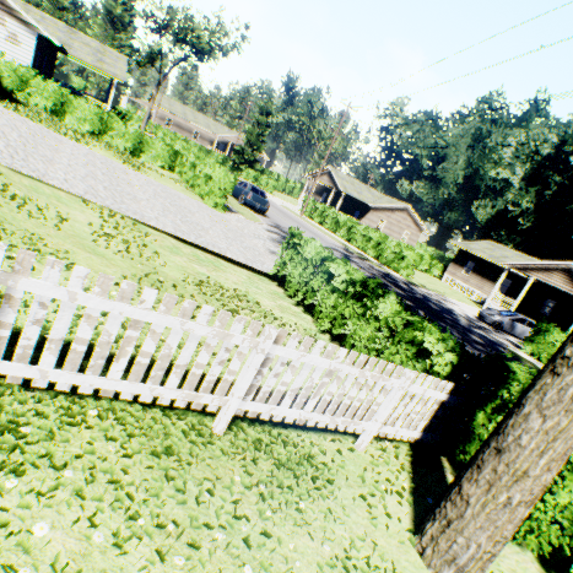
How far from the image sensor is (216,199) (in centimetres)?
2165

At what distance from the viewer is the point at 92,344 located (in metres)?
4.90

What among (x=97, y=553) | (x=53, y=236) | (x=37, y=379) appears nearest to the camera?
(x=97, y=553)

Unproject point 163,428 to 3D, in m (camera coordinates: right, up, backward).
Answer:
(-1.32, -1.54, -4.21)

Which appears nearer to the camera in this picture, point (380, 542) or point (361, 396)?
point (380, 542)

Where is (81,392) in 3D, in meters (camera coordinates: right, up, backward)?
(-1.96, -1.03, -3.83)

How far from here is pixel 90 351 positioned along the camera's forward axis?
4.68 meters

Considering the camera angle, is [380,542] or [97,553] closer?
[97,553]

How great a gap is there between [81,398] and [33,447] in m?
0.78

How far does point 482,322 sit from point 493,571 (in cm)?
2570

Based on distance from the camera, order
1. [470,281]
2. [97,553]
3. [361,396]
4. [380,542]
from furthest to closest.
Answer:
[470,281] > [361,396] > [380,542] > [97,553]

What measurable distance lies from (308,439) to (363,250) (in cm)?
3251

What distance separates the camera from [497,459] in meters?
3.88

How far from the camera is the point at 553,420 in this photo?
3600 mm

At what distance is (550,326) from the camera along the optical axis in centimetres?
2095

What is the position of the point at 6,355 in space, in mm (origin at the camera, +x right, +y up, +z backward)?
(-2761, -694, -4020)

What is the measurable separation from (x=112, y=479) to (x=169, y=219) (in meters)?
11.3

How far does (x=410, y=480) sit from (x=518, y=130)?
9331cm

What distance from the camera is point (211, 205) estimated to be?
2178 cm

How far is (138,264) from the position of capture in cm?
848

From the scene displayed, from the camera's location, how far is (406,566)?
403 centimetres

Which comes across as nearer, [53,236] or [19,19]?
[53,236]

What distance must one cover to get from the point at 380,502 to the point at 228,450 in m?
2.15
